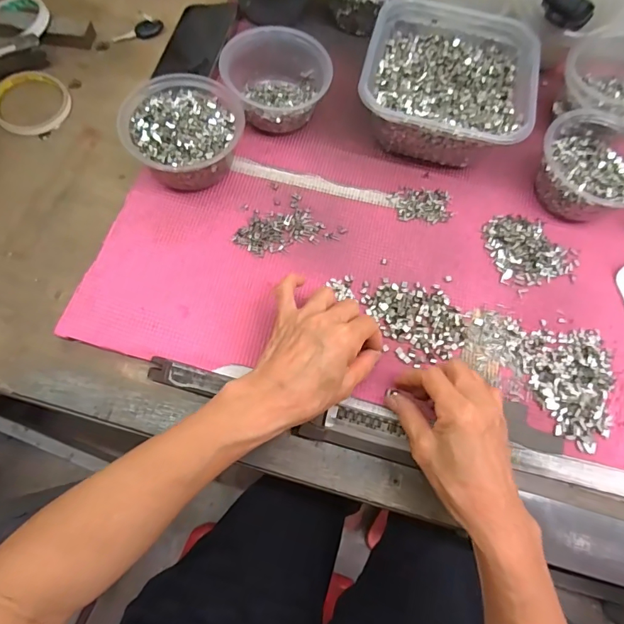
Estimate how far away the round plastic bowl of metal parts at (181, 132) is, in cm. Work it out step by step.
Opposite edges: (116, 125), (245, 125)
Physical size ≈ 13.1 cm
Size in pixels = 245 - 116 = 129 px
Focal length ≈ 430 px
Distance from the camera = focal length * physical size / size in pixels = 430 * 13.1 / 129 = 43.7 cm
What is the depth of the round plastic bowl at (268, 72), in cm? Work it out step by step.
Opposite edges: (219, 75), (333, 75)
Physical size ≈ 12.3 cm
Size in pixels = 333 - 219 = 114 px
Distance from the camera = focal length * physical size / size in pixels = 430 * 12.3 / 114 = 46.4 cm
